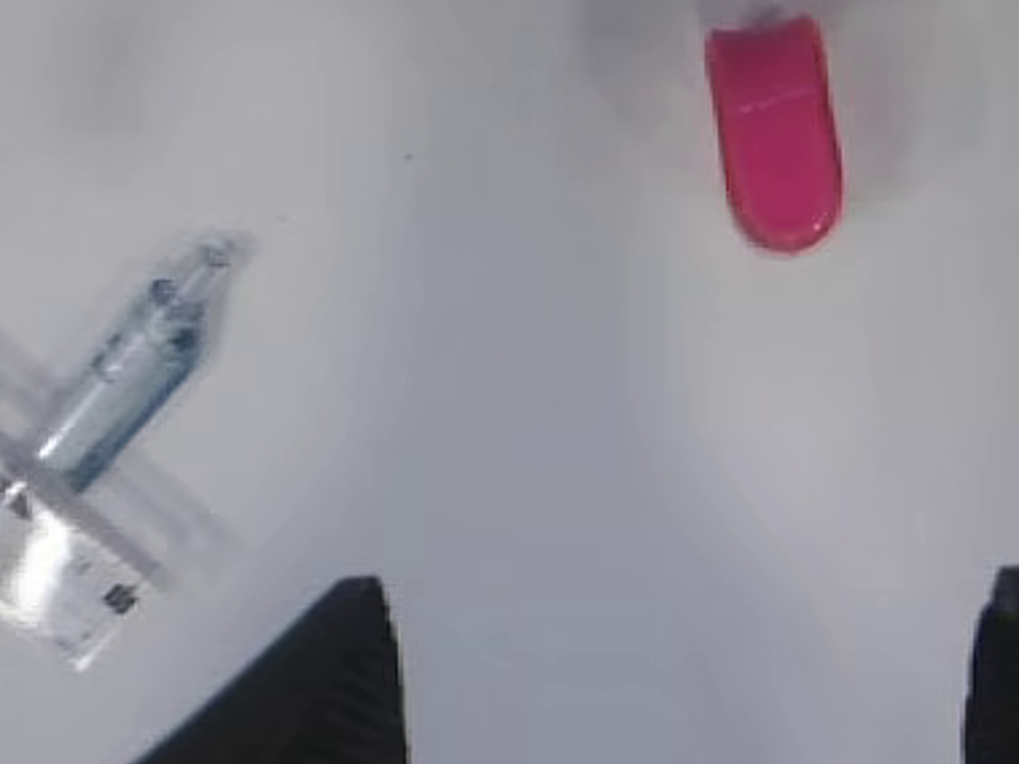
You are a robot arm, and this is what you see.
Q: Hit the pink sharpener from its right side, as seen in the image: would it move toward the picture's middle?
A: yes
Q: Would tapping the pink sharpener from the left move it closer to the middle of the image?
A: no
